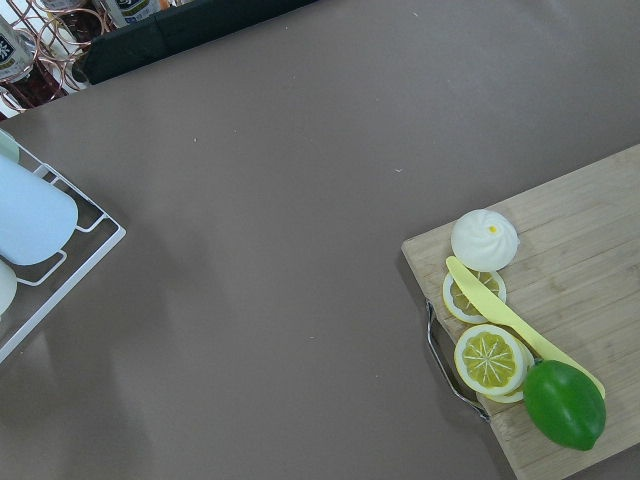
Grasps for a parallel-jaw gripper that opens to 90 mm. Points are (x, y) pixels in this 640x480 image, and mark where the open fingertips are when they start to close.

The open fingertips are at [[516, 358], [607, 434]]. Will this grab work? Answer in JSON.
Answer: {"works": true}

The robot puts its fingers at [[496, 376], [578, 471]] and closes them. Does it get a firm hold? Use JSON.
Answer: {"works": false, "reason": "slips"}

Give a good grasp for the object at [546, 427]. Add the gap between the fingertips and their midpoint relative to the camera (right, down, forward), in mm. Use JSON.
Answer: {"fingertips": [[542, 348], [570, 466]], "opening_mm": 90, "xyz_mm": [188, 130, 371]}

